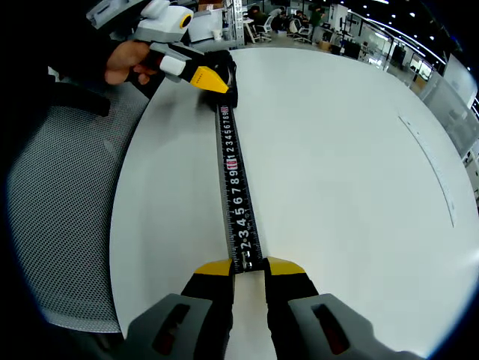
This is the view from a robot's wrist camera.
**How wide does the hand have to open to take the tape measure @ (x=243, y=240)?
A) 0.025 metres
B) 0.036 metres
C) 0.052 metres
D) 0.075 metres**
A

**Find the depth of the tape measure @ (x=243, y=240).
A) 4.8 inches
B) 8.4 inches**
A

